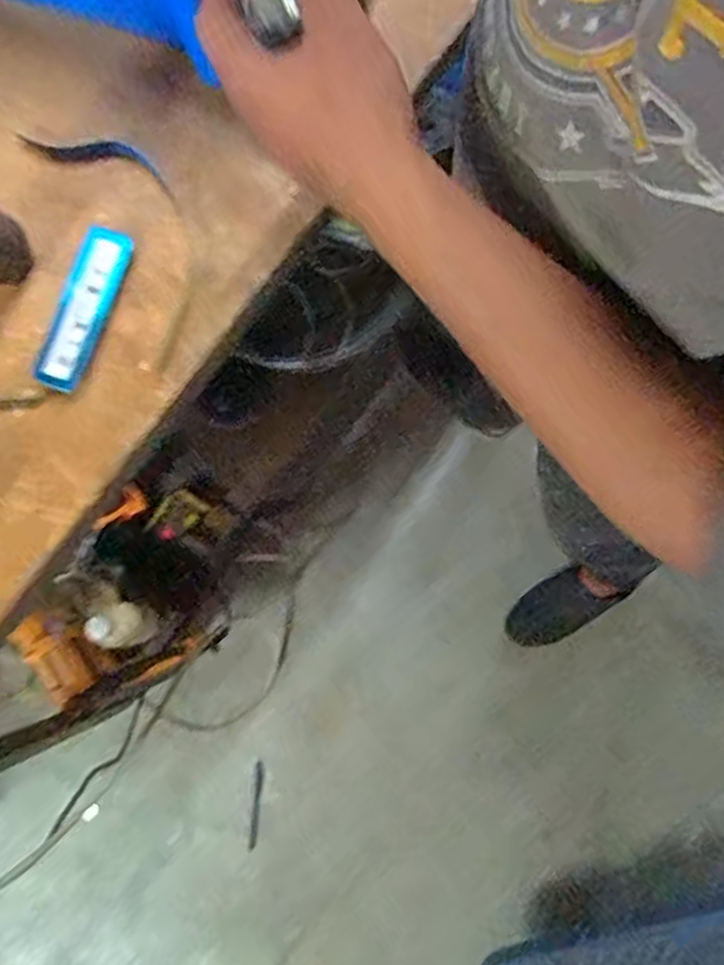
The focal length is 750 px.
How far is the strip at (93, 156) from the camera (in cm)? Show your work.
Edge pixels: (18, 136), (160, 176)
True size ≈ 11.1 cm
Size in pixels = √((160 − 18)² + (176 − 136)²) = 148 px
Distance from the camera = focal length × true size / size in pixels = 750 × 11.1 / 148 = 56.2 cm
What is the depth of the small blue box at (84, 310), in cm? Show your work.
Edge pixels: (115, 230), (51, 391)
True size ≈ 12.4 cm
Size in pixels = √((115 − 51)² + (391 − 230)²) = 173 px
Distance from the camera = focal length × true size / size in pixels = 750 × 12.4 / 173 = 53.8 cm
